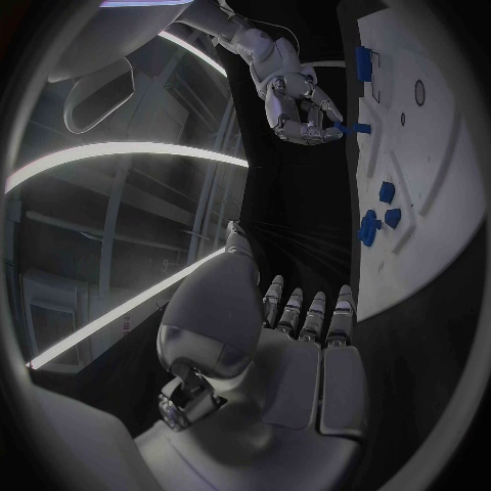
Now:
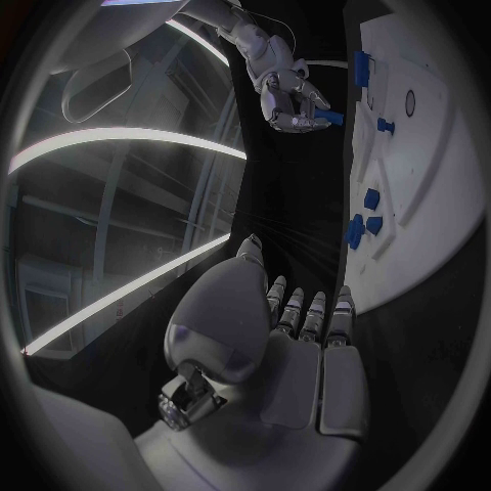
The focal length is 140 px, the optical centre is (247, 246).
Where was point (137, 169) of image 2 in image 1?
[140, 183]
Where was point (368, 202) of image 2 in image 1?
[384, 195]
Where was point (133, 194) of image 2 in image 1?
[137, 208]
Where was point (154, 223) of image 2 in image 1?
[159, 236]
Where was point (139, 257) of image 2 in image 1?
[145, 270]
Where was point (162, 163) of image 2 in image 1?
[164, 175]
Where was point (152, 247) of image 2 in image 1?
[158, 259]
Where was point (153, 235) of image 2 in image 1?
[158, 248]
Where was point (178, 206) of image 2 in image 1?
[182, 217]
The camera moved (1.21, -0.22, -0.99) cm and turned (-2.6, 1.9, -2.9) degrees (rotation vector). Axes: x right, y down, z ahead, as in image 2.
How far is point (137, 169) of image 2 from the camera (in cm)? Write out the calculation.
Match in image 1: (140, 183)
Lens distortion: too large to triangulate
Estimated depth ~ 142.4 cm
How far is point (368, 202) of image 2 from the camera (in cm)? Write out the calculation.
Match in image 1: (384, 195)
Lens distortion: too large to triangulate
Estimated depth ~ 11.1 cm
